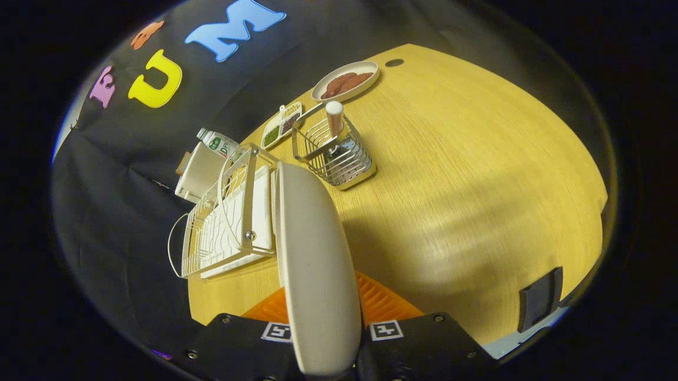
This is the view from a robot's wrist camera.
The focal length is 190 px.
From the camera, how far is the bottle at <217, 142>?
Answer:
approx. 45.6 centimeters
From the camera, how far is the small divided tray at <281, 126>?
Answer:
approx. 49.8 centimeters
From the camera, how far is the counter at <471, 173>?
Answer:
approx. 19.8 centimeters
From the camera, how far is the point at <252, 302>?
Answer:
approx. 29.9 centimeters
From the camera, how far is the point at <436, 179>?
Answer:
approx. 22.3 centimeters
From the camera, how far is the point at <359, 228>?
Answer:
approx. 25.4 centimeters
